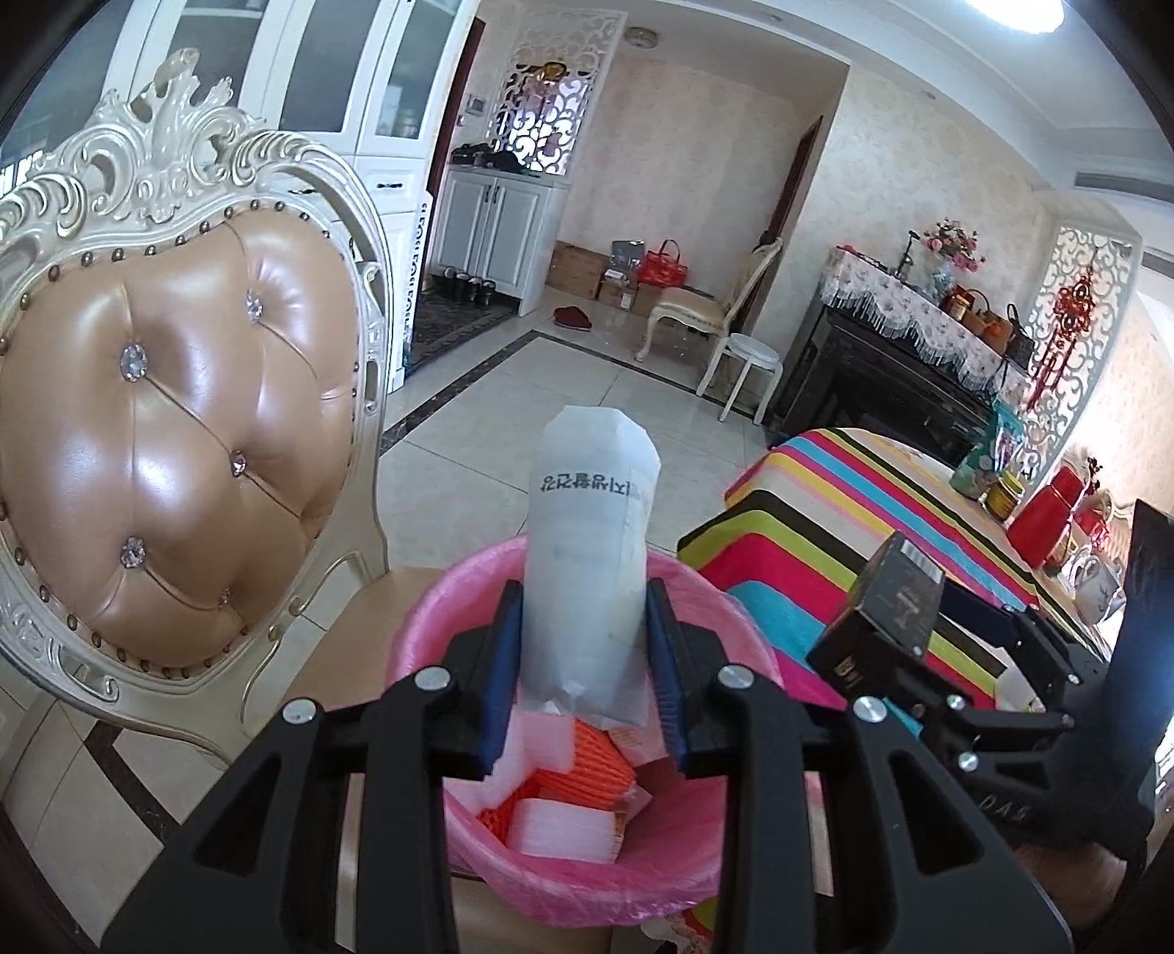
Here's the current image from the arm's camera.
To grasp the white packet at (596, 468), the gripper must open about 3.3 cm.
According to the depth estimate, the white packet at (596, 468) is 12.9 cm from the camera.
